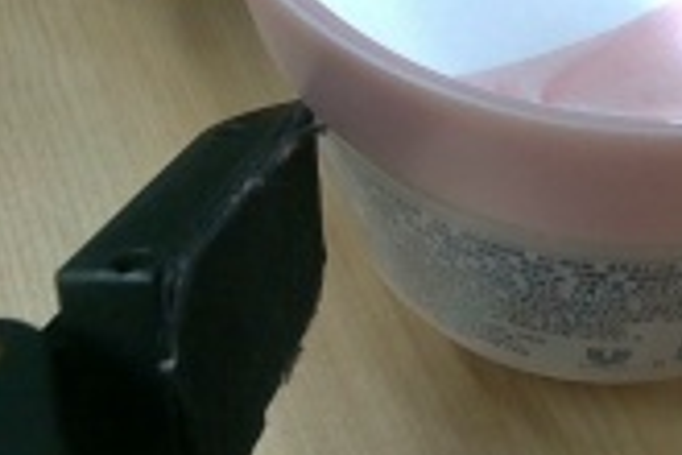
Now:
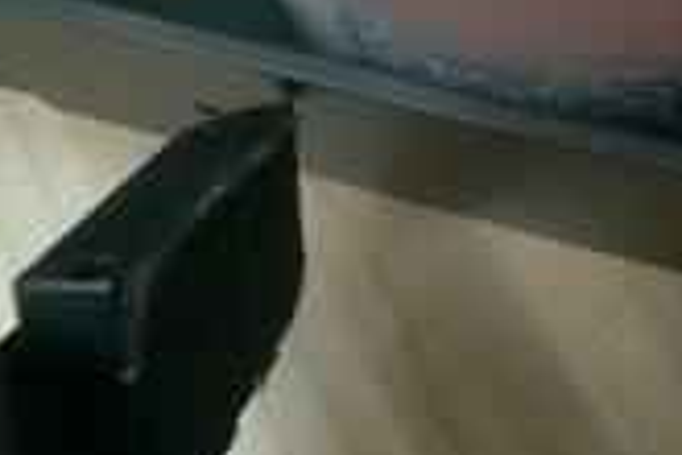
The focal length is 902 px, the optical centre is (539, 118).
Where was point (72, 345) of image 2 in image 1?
on the gripper
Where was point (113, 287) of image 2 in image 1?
on the gripper
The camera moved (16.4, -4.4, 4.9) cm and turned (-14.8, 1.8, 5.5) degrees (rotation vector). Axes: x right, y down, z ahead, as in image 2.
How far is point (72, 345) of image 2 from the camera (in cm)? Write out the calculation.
In image 1: it moves with the camera, so can't triangulate
Estimated depth: about 6.0 cm
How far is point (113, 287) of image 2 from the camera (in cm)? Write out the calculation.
In image 1: it moves with the camera, so can't triangulate
Estimated depth: about 5.9 cm
